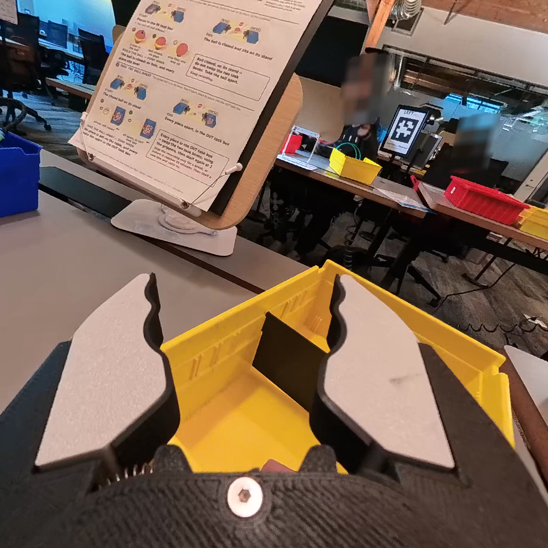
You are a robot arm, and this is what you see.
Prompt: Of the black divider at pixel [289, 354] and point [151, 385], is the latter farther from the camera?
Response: no

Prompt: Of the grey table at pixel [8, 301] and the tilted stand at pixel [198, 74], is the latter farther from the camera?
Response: yes

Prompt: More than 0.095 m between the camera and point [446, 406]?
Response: no

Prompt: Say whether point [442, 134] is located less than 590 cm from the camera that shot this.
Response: yes

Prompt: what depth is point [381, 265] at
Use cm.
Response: about 252.8 cm

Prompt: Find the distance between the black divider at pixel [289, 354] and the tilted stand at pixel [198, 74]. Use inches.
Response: about 16.5 in

